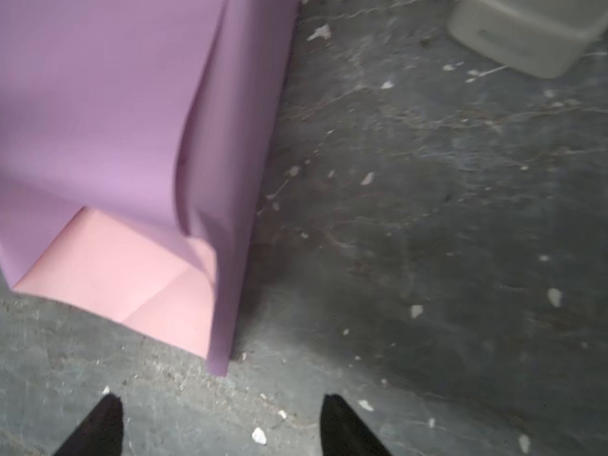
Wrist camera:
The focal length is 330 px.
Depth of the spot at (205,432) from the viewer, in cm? About 17.1cm from the camera.
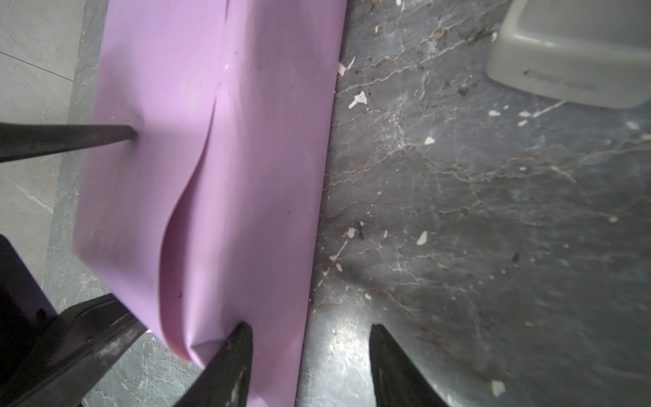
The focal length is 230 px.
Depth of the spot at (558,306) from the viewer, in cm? About 8.6cm from the camera.
